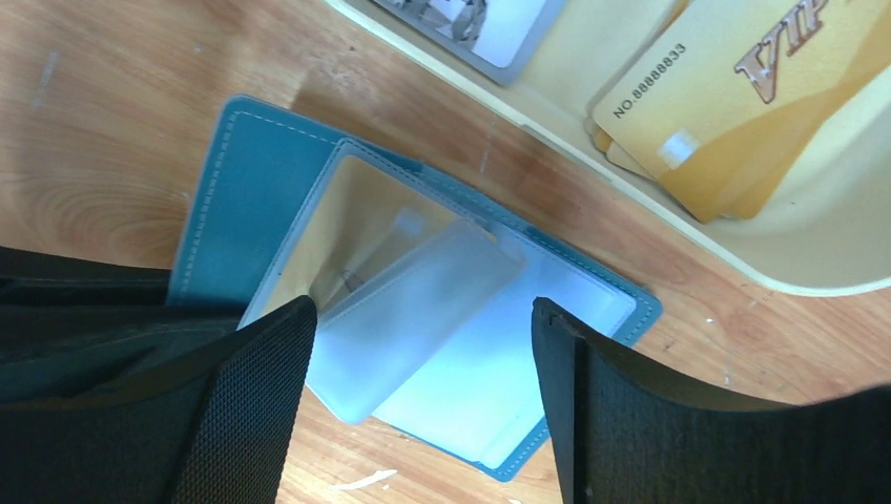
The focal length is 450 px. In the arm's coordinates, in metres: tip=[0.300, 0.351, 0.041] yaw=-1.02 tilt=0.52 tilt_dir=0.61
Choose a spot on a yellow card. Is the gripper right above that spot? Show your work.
Yellow card: at (736, 116)
Going straight down, the gripper lands at: (423, 308)
Offset right in the picture ≈ 0.092 m
Offset up in the picture ≈ 0.061 m
Picture right, in the arm's axes = (cos(yaw), sin(yaw)) = (cos(-1.02), sin(-1.02)) = (0.523, -0.852)
Picture up, in the arm's axes = (-sin(yaw), cos(yaw)) = (0.852, 0.523)
Move = offset right * picture right + offset up * picture up = 0.092 * (0.523, -0.852) + 0.061 * (0.852, 0.523) = (0.100, -0.046) m
Goal = tip + move = (0.300, 0.351) + (0.100, -0.046) = (0.400, 0.305) m
Distance to move = sqrt(0.100^2 + (-0.046)^2) = 0.110 m
Lined up (within 0.02 m)? 0.110 >= 0.02, so no
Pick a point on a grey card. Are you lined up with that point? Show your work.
Grey card: at (495, 25)
Going straight down, the gripper lands at: (423, 308)
Offset right in the picture ≈ 0.020 m
Offset up in the picture ≈ 0.085 m
Picture right, in the arm's axes = (cos(yaw), sin(yaw)) = (cos(-1.02), sin(-1.02)) = (0.523, -0.852)
Picture up, in the arm's axes = (-sin(yaw), cos(yaw)) = (0.852, 0.523)
Move = offset right * picture right + offset up * picture up = 0.020 * (0.523, -0.852) + 0.085 * (0.852, 0.523) = (0.083, 0.027) m
Goal = tip + move = (0.300, 0.351) + (0.083, 0.027) = (0.383, 0.378) m
Distance to move = sqrt(0.083^2 + 0.027^2) = 0.087 m
Lined up (within 0.02 m)? 0.087 >= 0.02, so no
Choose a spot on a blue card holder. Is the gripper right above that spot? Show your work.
Blue card holder: at (247, 158)
Going straight down, the gripper lands at: (423, 308)
Offset right in the picture ≈ -0.046 m
Offset up in the picture ≈ 0.052 m
Picture right, in the arm's axes = (cos(yaw), sin(yaw)) = (cos(-1.02), sin(-1.02)) = (0.523, -0.852)
Picture up, in the arm's axes = (-sin(yaw), cos(yaw)) = (0.852, 0.523)
Move = offset right * picture right + offset up * picture up = -0.046 * (0.523, -0.852) + 0.052 * (0.852, 0.523) = (0.020, 0.066) m
Goal = tip + move = (0.300, 0.351) + (0.020, 0.066) = (0.320, 0.417) m
Distance to move = sqrt(0.020^2 + 0.066^2) = 0.069 m
Lined up (within 0.02 m)? 0.069 >= 0.02, so no
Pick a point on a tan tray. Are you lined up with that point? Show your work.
Tan tray: at (831, 242)
Going straight down, the gripper lands at: (423, 308)
Offset right in the picture ≈ 0.116 m
Offset up in the picture ≈ 0.028 m
Picture right, in the arm's axes = (cos(yaw), sin(yaw)) = (cos(-1.02), sin(-1.02)) = (0.523, -0.852)
Picture up, in the arm's axes = (-sin(yaw), cos(yaw)) = (0.852, 0.523)
Move = offset right * picture right + offset up * picture up = 0.116 * (0.523, -0.852) + 0.028 * (0.852, 0.523) = (0.085, -0.084) m
Goal = tip + move = (0.300, 0.351) + (0.085, -0.084) = (0.385, 0.267) m
Distance to move = sqrt(0.085^2 + (-0.084)^2) = 0.120 m
Lined up (within 0.02 m)? 0.120 >= 0.02, so no
